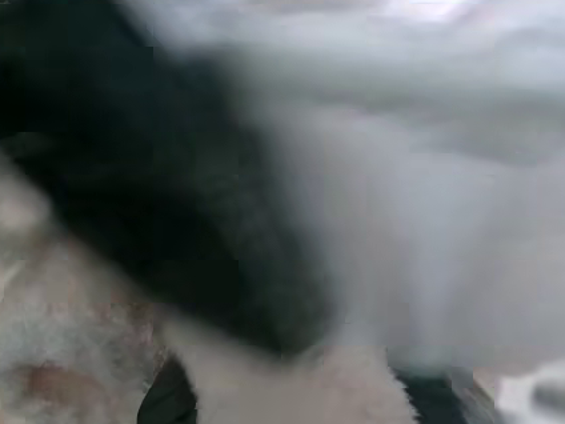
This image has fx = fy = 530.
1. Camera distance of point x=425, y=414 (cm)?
Roughly 6.2 cm from the viewpoint.
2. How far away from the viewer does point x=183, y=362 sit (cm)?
I'd say 7.0 cm.
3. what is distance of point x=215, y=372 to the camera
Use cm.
6.7 cm, roughly.
